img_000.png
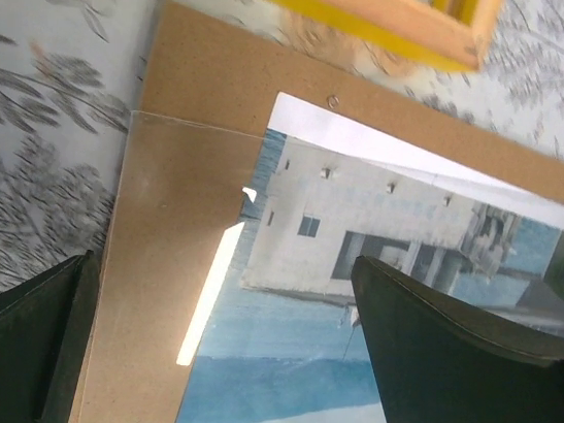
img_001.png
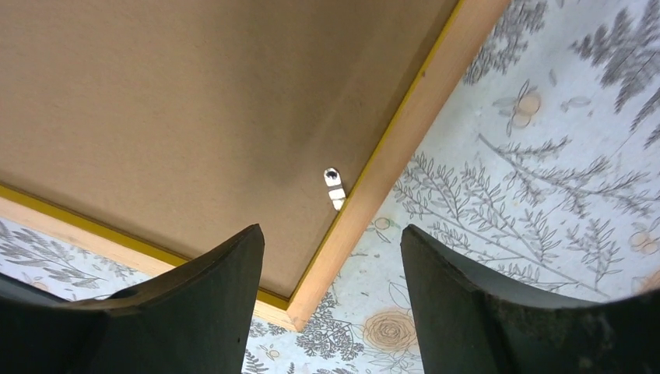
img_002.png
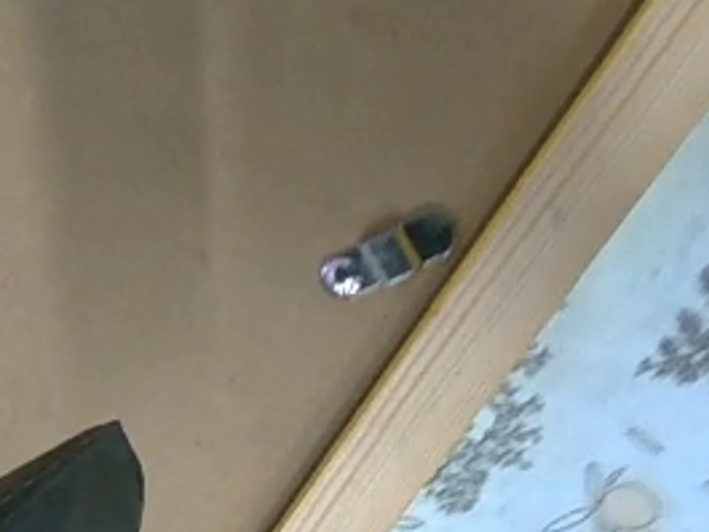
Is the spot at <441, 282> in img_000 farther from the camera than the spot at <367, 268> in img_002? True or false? True
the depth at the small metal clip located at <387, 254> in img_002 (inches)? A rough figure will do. Roughly 7 in
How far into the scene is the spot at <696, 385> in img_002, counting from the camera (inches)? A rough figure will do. Roughly 8 in
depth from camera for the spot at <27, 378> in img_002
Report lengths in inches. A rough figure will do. Roughly 8 in
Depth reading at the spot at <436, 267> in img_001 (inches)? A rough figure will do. Roughly 4 in
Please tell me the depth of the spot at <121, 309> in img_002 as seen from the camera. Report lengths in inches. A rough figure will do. Roughly 8 in
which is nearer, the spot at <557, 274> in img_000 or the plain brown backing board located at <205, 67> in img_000 The plain brown backing board located at <205, 67> in img_000
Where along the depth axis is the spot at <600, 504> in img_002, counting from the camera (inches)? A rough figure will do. Roughly 8 in
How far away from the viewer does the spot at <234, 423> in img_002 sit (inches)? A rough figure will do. Roughly 8 in
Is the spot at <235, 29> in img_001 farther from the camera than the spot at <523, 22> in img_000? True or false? False
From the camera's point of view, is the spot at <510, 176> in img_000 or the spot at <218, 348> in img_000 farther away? The spot at <510, 176> in img_000
